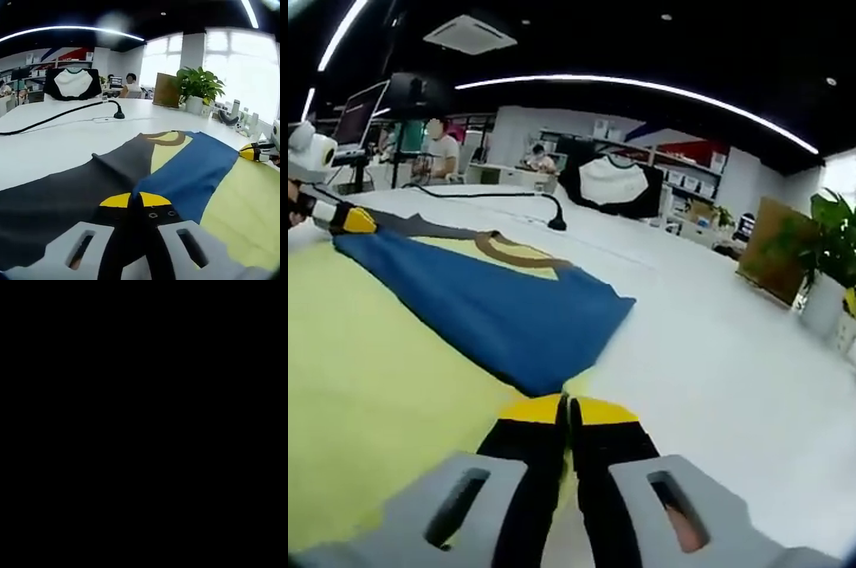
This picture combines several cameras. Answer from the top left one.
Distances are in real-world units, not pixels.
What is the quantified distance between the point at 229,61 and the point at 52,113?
9.136 ft

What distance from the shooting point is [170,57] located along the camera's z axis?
274.7cm

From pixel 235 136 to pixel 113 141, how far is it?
554 millimetres

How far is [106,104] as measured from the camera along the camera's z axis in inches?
25.58

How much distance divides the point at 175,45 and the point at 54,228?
145.86 inches

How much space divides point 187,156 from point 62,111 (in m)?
0.47

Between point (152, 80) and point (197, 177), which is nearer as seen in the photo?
point (197, 177)

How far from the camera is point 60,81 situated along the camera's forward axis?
2.308 ft

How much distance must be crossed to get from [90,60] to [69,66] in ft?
2.72

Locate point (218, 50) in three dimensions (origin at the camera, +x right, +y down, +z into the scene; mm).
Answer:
(1649, -1842, 1631)

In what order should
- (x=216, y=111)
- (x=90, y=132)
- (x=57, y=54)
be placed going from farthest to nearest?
(x=57, y=54) → (x=216, y=111) → (x=90, y=132)

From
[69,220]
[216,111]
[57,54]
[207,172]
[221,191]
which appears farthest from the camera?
[57,54]

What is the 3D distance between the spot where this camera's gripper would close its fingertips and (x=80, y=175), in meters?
0.07

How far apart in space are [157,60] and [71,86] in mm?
3290

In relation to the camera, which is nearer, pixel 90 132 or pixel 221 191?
pixel 221 191

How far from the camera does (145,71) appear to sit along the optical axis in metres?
3.69

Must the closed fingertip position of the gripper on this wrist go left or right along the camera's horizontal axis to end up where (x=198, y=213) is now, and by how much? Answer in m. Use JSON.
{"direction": "right", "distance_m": 0.070}

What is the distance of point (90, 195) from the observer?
115 millimetres

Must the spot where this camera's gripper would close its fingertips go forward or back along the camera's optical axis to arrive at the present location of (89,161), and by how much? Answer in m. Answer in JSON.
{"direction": "forward", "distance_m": 0.044}

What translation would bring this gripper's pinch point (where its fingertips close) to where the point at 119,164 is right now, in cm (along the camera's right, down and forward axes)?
(-2.4, -1.4, 4.7)

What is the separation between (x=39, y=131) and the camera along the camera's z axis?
0.23 meters

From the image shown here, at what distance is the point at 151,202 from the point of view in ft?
0.30

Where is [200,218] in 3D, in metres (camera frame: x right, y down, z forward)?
(0.065, 0.084, 0.099)

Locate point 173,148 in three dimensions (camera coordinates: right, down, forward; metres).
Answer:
(0.069, 0.017, 0.247)

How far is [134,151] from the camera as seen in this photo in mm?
215

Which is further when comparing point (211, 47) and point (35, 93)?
point (35, 93)

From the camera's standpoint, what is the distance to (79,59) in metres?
3.61
